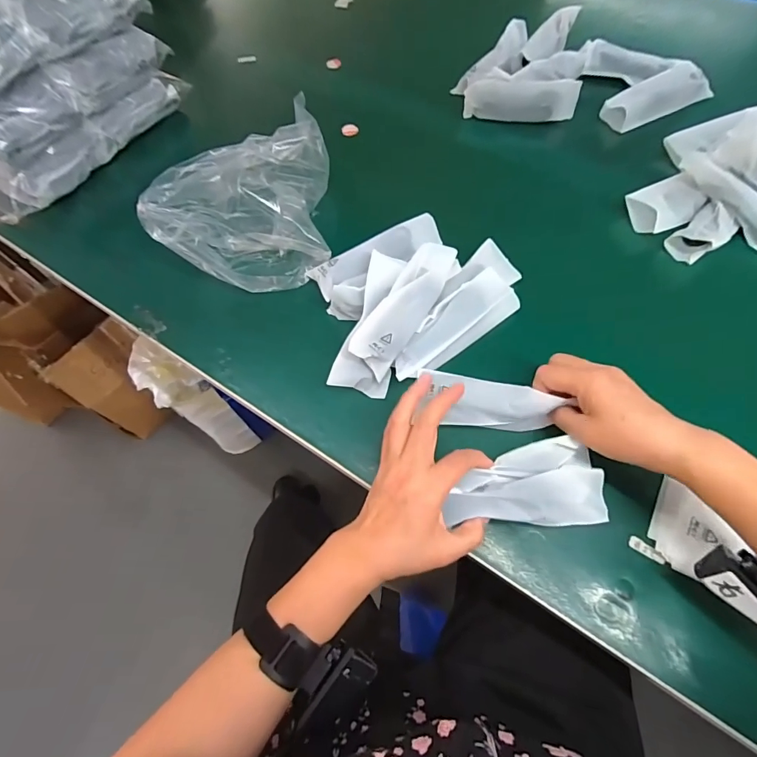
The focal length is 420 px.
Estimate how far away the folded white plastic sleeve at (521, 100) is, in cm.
59.0
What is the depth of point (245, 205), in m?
0.462
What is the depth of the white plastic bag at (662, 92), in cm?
58.9
